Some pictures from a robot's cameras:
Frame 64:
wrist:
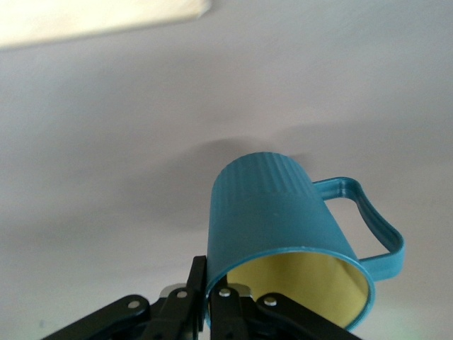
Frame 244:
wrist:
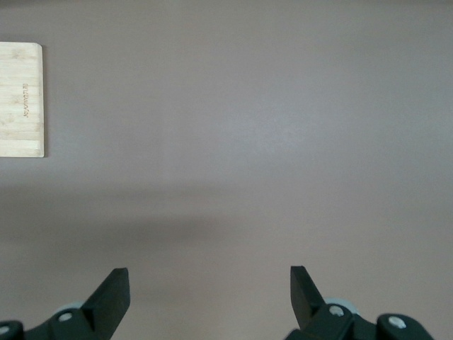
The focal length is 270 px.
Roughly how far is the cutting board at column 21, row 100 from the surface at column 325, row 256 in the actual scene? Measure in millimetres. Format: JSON {"result_mm": 737}
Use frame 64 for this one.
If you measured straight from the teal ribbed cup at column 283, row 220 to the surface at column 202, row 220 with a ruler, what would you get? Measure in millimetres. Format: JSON {"result_mm": 173}
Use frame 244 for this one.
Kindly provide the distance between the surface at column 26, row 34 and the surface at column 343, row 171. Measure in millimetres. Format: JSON {"result_mm": 743}
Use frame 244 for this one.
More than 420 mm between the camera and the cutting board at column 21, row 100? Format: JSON {"result": true}
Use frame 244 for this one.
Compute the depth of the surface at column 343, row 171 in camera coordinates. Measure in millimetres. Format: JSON {"result_mm": 598}
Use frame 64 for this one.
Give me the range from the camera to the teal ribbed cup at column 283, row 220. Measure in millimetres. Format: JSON {"result_mm": 133}
